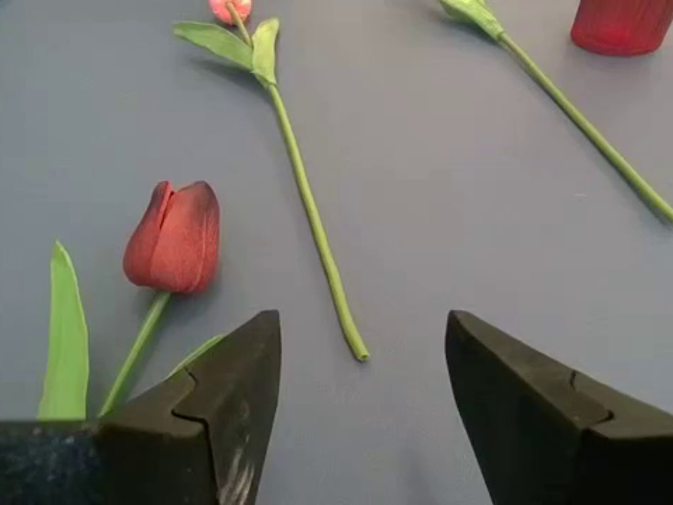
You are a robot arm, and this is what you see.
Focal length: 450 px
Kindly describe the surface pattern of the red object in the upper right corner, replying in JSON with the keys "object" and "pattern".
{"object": "red object in the upper right corner", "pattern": "vertical ridges"}
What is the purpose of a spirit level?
A spirit level is used to check whether a surface is perfectly horizontal or vertical.
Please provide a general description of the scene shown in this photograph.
Several tulips with green stems, which appear to be artificial, are laid out on a plain surface. A red object stands near the upper right corner, partly out of view. Two dark gripper fingers extend into the view from the lower edge.
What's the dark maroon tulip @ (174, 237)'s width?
Approx. 0.033 m.
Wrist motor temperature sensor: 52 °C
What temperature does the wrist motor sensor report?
52 °C
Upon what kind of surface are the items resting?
A plain, smooth grey surface
